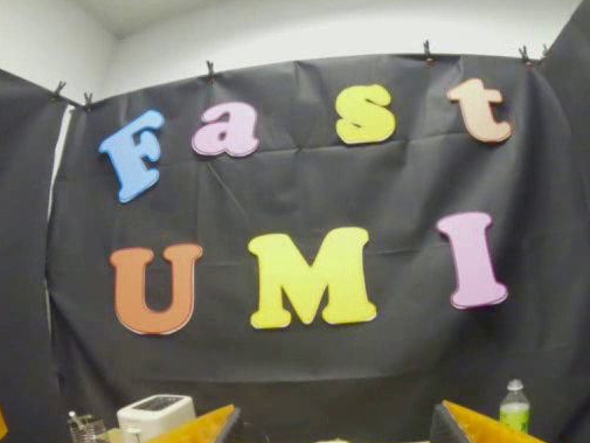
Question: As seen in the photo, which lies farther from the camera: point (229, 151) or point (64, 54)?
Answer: Point (64, 54).

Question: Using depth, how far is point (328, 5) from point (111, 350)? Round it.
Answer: 217 cm.

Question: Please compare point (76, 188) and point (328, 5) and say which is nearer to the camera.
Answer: Point (76, 188).

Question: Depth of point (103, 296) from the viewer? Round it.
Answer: 111 cm.

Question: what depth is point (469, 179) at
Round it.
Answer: 107 cm.

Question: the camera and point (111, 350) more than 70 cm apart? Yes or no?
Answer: Yes.

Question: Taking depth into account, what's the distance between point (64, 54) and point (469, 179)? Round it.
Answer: 227 cm.

